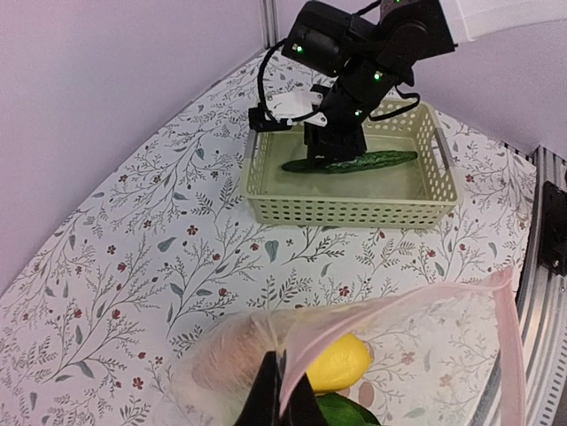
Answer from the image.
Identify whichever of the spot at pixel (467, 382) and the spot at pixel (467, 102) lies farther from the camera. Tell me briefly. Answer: The spot at pixel (467, 102) is farther.
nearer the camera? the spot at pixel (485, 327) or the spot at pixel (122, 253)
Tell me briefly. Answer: The spot at pixel (485, 327), it seems.
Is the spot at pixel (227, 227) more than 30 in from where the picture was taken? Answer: nope
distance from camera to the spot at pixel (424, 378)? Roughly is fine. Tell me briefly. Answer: Depth: 12 in.
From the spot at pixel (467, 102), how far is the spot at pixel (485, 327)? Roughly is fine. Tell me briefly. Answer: approx 19 in
